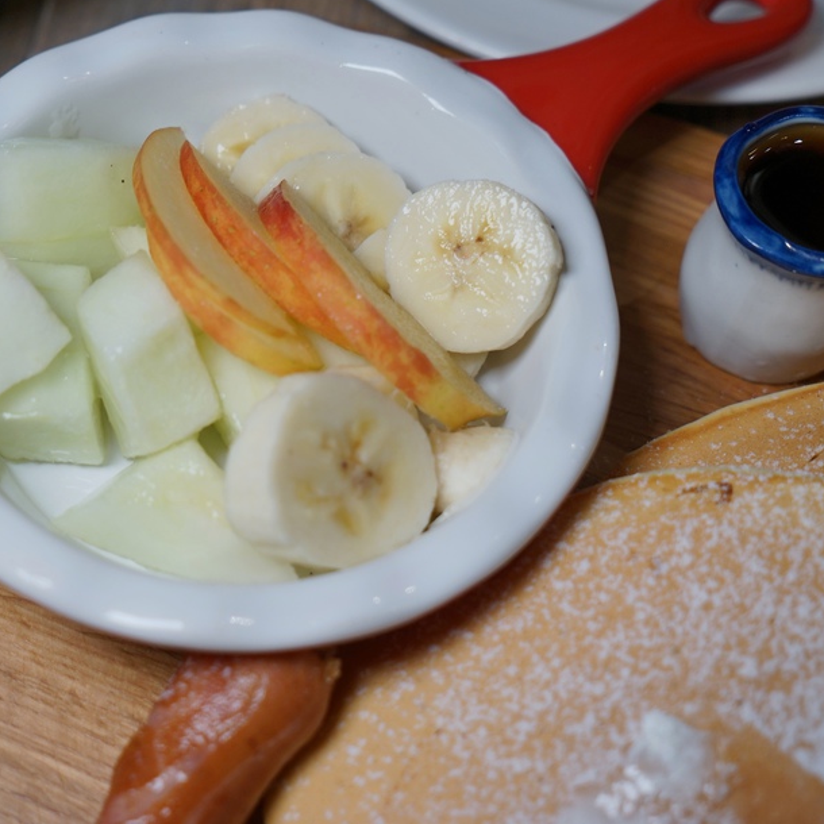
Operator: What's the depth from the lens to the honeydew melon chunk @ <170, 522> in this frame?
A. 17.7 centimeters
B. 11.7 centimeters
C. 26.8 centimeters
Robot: C
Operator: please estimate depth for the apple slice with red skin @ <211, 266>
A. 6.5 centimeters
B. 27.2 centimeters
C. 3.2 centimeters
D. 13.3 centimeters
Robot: B
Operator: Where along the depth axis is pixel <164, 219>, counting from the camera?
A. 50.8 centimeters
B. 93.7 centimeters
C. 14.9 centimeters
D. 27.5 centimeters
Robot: D
